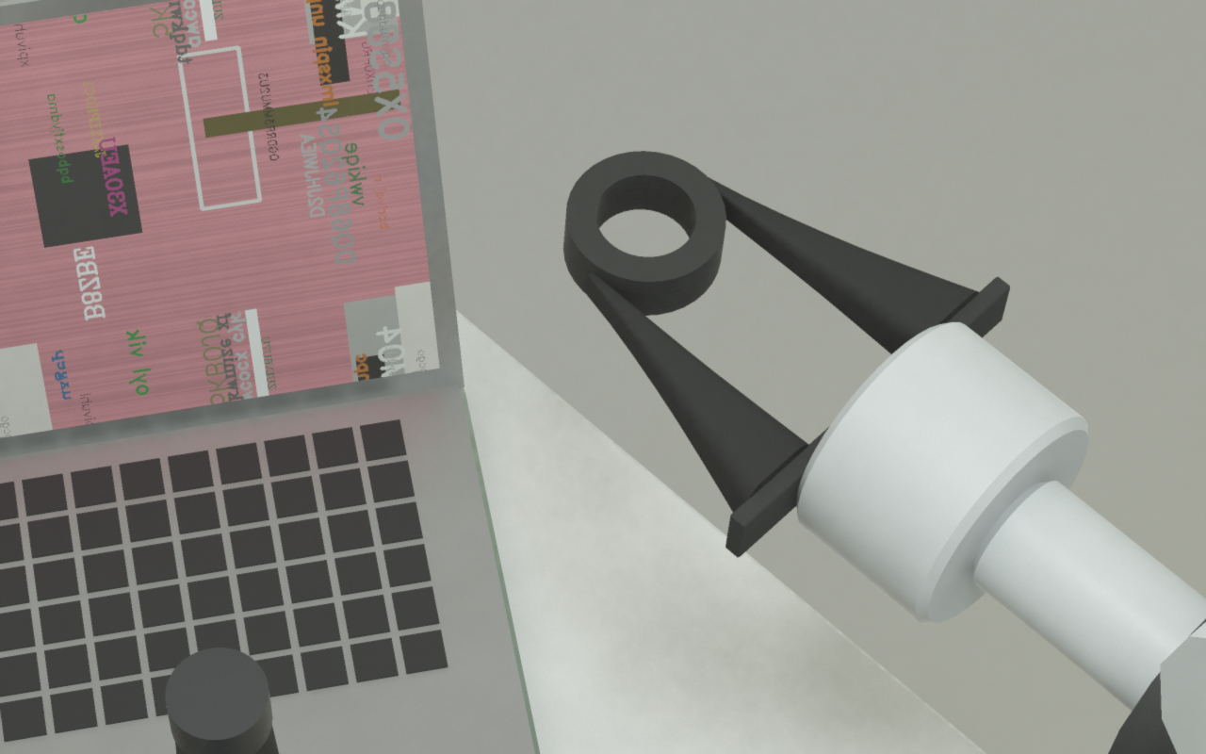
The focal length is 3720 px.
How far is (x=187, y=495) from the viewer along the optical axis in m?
1.444

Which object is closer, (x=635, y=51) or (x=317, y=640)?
(x=317, y=640)

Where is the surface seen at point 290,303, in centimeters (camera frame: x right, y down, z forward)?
(-12.1, -2.8, 143.7)

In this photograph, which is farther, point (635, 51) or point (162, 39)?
point (635, 51)

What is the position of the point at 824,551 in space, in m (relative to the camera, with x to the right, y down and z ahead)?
(0.139, 0.110, 2.332)

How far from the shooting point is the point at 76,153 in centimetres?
138.5

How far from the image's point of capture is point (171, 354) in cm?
144.0

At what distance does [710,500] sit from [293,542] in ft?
3.077

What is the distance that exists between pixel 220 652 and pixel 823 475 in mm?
189

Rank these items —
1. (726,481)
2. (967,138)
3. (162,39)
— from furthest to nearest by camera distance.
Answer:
(967,138) → (162,39) → (726,481)

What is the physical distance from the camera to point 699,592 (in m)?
1.440

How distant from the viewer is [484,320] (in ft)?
7.940

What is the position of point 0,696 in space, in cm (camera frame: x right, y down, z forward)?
(-22.6, 12.0, 139.6)

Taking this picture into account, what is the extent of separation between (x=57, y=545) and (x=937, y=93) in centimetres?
120.3

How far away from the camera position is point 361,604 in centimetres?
141.8

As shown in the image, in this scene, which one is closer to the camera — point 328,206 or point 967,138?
point 328,206

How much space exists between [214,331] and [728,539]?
0.365 metres

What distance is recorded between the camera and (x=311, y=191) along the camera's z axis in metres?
1.412

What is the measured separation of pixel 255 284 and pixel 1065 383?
1.063m

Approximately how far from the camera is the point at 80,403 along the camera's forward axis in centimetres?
144.4

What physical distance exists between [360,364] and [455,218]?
1010 millimetres

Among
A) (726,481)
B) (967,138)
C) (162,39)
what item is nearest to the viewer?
(726,481)

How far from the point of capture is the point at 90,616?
4.639ft
